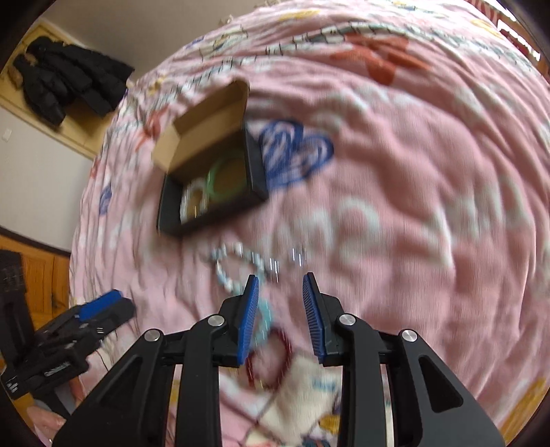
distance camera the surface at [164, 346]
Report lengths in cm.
6.3 centimeters
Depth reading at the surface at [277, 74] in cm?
28.6 centimeters
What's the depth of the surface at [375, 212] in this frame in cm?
17.9 centimeters
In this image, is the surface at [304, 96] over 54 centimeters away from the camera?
No
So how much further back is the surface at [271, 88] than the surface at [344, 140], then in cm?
5.5 centimeters
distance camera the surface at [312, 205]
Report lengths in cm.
20.8 centimeters
